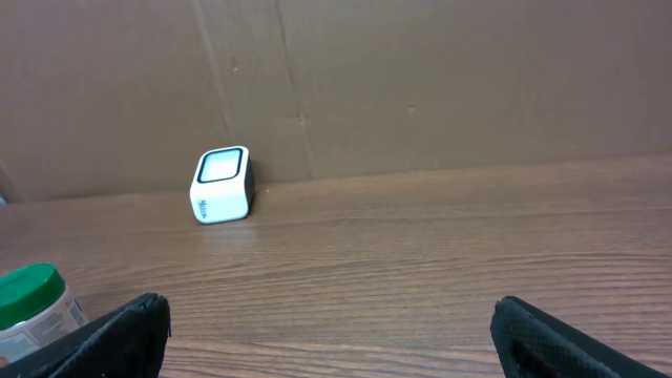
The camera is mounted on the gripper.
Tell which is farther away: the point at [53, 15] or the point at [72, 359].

The point at [53, 15]

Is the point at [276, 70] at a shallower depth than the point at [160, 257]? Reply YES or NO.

NO

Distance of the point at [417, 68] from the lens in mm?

553 millimeters

